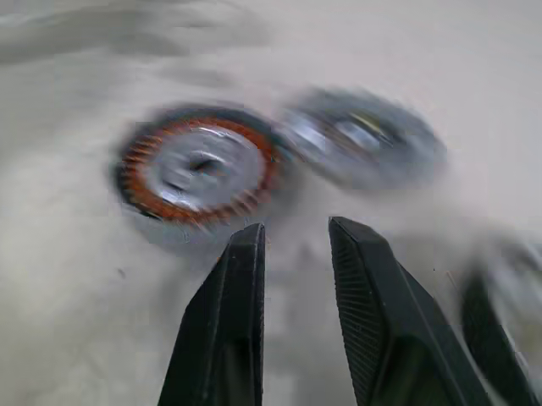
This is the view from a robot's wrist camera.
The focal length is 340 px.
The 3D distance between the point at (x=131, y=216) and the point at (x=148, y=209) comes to 0.01 m.
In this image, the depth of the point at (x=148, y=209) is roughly 0.16 m.
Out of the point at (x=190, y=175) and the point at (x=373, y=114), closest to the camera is the point at (x=190, y=175).
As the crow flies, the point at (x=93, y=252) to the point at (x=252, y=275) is 0.11 m.
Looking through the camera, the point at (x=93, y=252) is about 0.15 m away.
